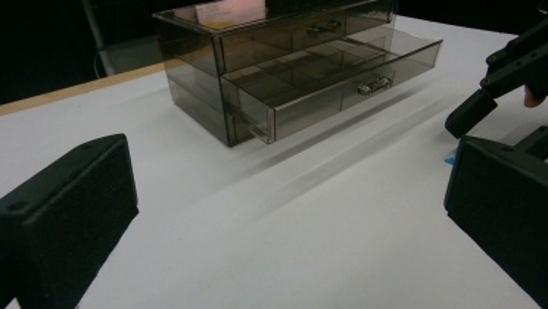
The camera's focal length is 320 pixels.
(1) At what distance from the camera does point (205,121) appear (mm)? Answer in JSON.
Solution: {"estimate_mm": 327}
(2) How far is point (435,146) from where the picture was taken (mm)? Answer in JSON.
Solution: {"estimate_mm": 297}
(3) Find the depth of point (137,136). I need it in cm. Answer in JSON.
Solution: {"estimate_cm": 33.7}
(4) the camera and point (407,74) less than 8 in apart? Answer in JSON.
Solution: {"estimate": false}
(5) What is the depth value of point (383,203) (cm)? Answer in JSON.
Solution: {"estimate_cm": 23.8}
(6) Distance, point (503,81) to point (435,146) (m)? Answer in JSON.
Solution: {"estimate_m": 0.072}
